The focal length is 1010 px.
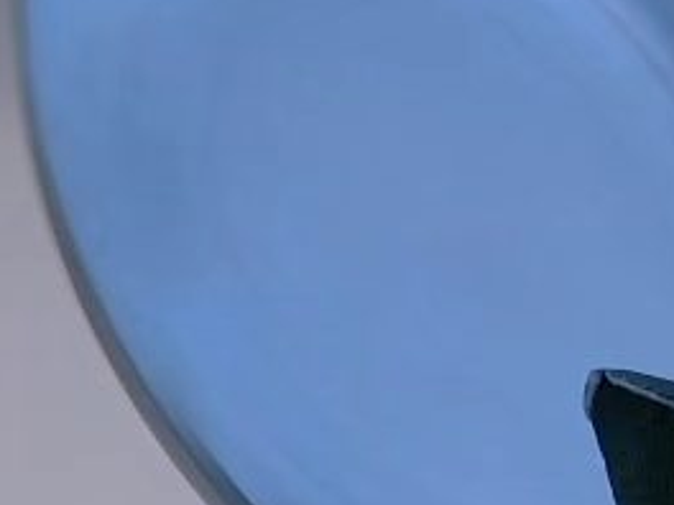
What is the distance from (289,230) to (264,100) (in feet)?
0.087

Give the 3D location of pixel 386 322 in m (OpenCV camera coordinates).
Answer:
(0.007, 0.011, 0.163)

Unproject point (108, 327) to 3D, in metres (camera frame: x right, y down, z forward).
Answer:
(-0.028, 0.009, 0.124)

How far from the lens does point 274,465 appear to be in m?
0.136

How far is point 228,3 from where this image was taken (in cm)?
18.2

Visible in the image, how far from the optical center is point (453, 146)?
199 millimetres

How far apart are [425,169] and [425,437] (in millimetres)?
57

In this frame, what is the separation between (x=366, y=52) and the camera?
200 mm

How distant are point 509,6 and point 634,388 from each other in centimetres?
14.6

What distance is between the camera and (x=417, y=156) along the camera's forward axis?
192 millimetres

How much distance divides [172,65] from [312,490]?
0.241 feet

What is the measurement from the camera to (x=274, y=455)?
13.7 cm

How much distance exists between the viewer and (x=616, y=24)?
24.4 cm

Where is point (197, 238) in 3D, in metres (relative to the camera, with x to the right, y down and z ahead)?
(-0.021, -0.002, 0.152)

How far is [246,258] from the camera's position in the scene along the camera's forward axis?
156mm

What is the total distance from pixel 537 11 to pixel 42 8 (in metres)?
0.127

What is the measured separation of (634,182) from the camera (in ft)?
0.727
